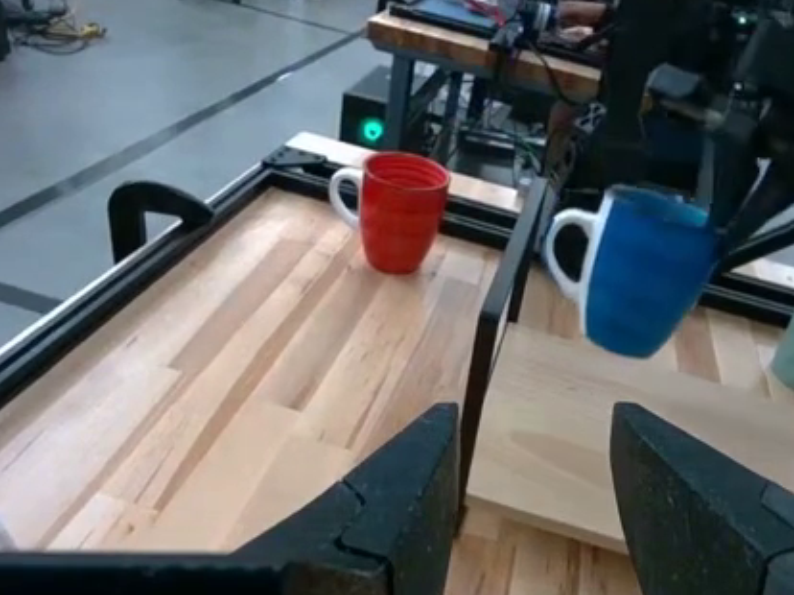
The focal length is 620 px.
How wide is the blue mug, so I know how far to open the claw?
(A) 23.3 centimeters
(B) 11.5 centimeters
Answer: (B)
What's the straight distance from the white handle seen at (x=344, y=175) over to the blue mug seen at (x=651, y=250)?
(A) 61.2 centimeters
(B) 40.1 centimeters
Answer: (B)
